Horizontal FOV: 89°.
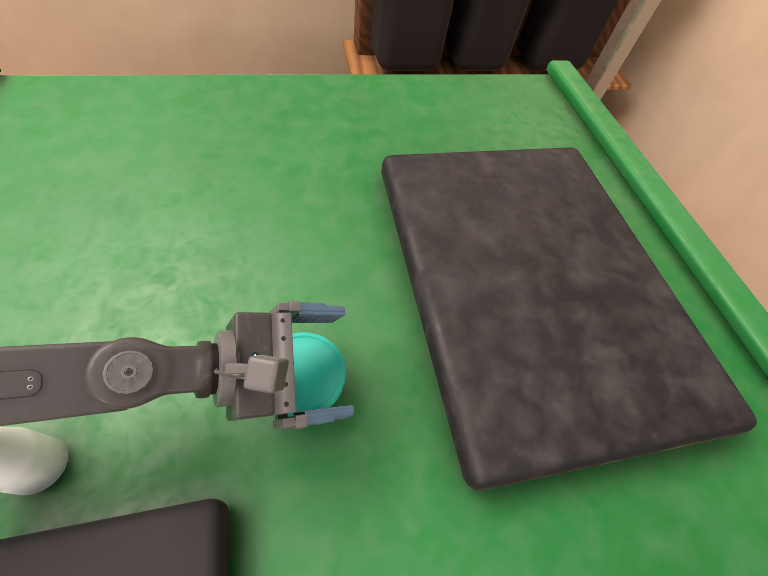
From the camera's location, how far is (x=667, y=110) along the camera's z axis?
172.7cm

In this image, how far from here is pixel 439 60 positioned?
5.051 ft

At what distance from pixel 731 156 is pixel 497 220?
58.40 inches

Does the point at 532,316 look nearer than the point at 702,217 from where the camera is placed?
Yes

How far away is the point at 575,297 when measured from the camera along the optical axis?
1.868 feet

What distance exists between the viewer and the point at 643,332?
0.549 m

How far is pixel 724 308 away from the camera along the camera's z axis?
63.1 centimetres

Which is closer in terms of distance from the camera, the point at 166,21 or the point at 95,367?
the point at 95,367

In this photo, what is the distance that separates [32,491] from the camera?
40.6 centimetres

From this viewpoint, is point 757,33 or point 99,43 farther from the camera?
point 99,43

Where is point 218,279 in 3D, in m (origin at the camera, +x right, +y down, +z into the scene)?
(-0.246, -0.013, 0.580)

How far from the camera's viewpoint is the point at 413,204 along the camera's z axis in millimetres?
635

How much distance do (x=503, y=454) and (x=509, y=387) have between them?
0.081m

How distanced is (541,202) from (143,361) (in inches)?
24.38

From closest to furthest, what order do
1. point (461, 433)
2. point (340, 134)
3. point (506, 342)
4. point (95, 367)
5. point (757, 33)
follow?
point (95, 367) → point (461, 433) → point (506, 342) → point (340, 134) → point (757, 33)

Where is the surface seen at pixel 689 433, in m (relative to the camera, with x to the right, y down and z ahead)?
(0.375, 0.178, 0.479)

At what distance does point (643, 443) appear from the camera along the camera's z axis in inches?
18.37

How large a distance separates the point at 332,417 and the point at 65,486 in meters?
0.310

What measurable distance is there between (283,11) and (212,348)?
186.5 centimetres

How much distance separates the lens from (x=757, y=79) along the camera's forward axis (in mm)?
1385

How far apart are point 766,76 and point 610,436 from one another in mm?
1660

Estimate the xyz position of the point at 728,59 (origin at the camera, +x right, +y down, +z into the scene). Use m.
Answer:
(1.295, -0.859, 1.469)

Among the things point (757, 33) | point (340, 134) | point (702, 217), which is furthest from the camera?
point (702, 217)
